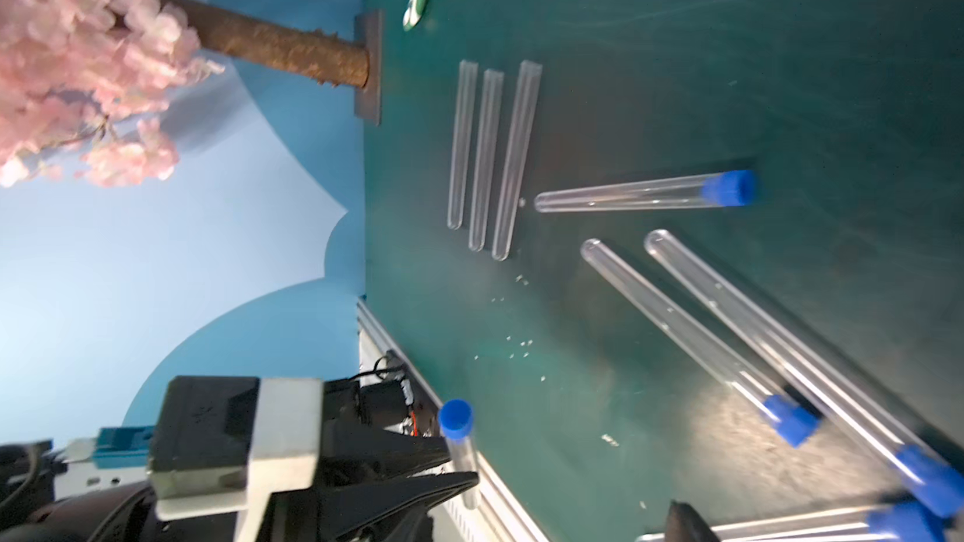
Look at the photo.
Measured along the approach axis, the fingertips are short of the blue stopper at pixel (943, 489) by 3.5 cm.
To line the gripper up with the bare tube at pixel (531, 69), it needs to move 1.1 cm left.
Relative to my fingers, the blue stopper at pixel (943, 489) is on my right.
The approach-axis offset between the TCP and the bare tube at pixel (531, 69) is 28.6 cm.
